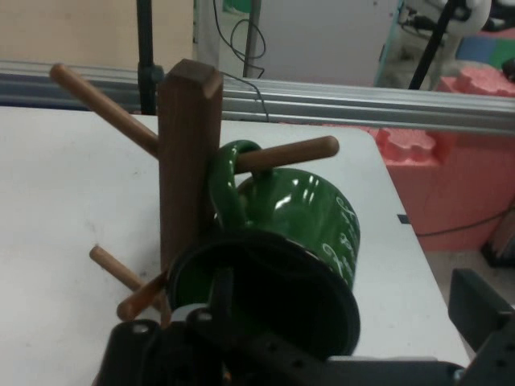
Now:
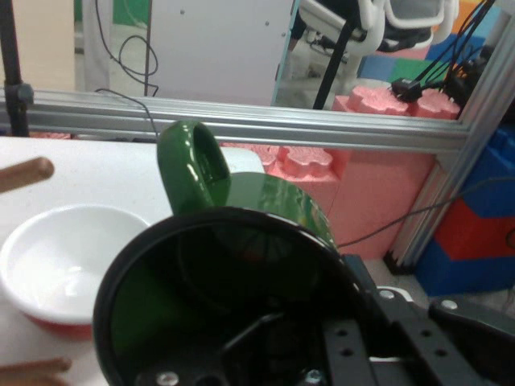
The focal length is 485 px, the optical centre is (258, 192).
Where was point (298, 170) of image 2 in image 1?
[399, 154]
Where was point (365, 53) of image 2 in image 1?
[467, 33]
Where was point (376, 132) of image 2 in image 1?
[487, 114]
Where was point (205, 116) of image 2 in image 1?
[310, 97]
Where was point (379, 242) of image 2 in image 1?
[478, 230]
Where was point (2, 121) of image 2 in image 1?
[134, 103]
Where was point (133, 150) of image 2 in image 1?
[253, 129]
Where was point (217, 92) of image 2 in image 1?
[319, 75]
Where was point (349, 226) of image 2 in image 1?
[448, 212]
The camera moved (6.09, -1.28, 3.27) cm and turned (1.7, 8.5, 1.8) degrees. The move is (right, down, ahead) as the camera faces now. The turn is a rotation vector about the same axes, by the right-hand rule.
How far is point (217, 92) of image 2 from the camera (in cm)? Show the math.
In image 1: (319, 75)
Lens distortion: small
With the camera's turn undone = (319, 75) rotated by (-1.7, -8.5, -1.8) degrees = (243, 90)
Parallax in x = 243 - 217 = 26 px
Pixels from centre = 243 - 258 = -15 px
Depth = (focal length * move right - pixels from centre * move ahead) / parallax = (485 * 6.09 - (-15) * 3.27) / 26 = (2953.65 - (-49.05)) / 26 = 3002.7 / 26 = 115.5 cm
